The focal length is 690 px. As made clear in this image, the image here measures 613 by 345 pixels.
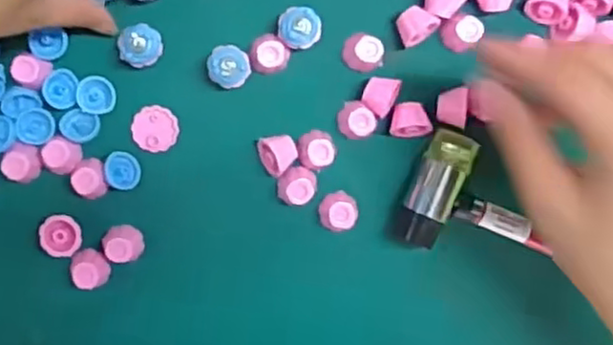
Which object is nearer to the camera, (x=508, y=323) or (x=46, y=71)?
(x=46, y=71)

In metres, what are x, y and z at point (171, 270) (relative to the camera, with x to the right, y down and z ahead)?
(-0.073, 0.053, 0.370)

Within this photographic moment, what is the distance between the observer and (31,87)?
343 mm

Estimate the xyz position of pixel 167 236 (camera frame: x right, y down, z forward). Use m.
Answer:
(-0.074, 0.034, 0.368)

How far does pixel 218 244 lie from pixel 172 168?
0.156 feet

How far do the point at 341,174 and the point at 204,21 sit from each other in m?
0.108

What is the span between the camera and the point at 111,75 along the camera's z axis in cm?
34.9

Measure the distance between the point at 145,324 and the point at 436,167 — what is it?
17.6 cm

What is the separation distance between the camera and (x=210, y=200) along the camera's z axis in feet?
1.210

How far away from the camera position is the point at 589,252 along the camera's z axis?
28.0 centimetres

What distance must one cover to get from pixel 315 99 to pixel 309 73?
0.014 meters

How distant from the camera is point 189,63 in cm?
35.5

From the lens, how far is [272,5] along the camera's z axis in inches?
14.13

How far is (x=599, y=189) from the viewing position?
26.9 centimetres

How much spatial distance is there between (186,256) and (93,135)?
0.267 ft

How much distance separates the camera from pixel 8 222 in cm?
35.2

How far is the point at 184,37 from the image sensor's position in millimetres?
353

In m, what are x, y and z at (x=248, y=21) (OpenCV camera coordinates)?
(-0.030, -0.078, 0.358)

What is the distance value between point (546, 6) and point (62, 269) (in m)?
0.284
